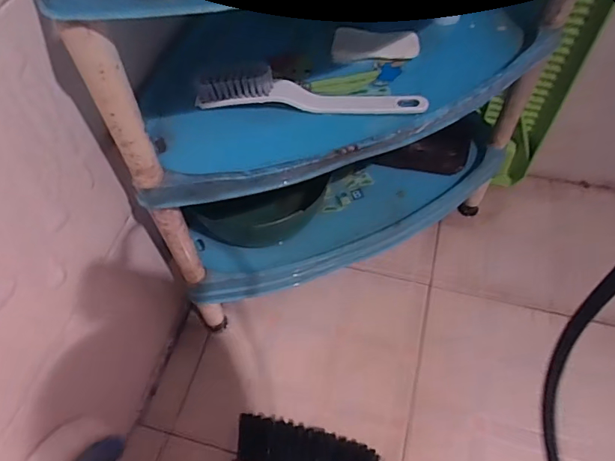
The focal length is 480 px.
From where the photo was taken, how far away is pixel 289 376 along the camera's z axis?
0.675m

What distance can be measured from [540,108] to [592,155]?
0.245 meters

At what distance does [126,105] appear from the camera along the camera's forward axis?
0.354 meters

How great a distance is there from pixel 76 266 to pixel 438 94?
0.396 metres

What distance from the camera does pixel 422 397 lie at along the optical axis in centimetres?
63.3

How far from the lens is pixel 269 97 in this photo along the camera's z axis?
0.475 metres

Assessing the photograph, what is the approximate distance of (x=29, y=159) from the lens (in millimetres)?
369

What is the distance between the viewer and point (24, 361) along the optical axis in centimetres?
42.0

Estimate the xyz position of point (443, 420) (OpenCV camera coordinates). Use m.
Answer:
(0.172, 0.241, 0.612)

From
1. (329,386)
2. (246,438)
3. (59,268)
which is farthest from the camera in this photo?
(329,386)

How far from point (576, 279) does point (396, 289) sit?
9.76 inches

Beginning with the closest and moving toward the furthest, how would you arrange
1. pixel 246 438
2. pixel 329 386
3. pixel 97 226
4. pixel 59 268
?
pixel 59 268 → pixel 97 226 → pixel 246 438 → pixel 329 386

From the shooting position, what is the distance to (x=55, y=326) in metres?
0.452

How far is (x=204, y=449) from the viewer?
2.054 feet

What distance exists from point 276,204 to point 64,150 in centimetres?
29.6

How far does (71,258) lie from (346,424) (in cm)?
40.3

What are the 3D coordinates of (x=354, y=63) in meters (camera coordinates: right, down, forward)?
(0.052, -0.182, 0.528)

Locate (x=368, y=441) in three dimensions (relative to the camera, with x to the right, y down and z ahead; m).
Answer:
(0.078, 0.272, 0.620)

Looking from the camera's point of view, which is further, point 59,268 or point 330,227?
point 330,227

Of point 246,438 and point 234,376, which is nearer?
point 246,438

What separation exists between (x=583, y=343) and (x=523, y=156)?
29.2cm

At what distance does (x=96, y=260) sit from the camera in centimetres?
49.7

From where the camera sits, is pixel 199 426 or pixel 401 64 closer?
pixel 401 64
